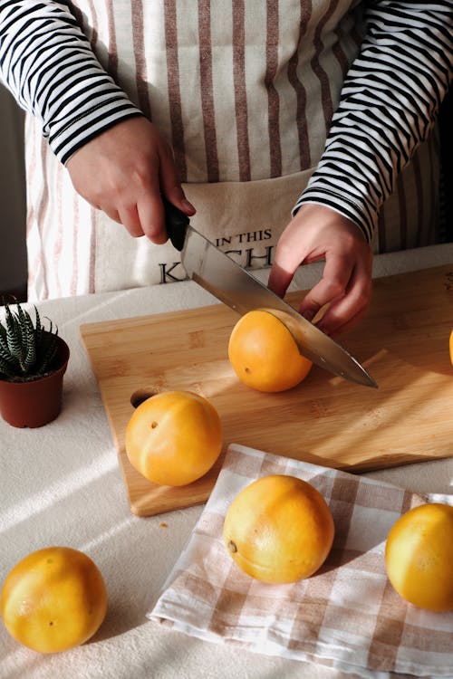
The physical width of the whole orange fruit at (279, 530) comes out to 85mm.
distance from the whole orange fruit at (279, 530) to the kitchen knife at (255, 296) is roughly 287mm
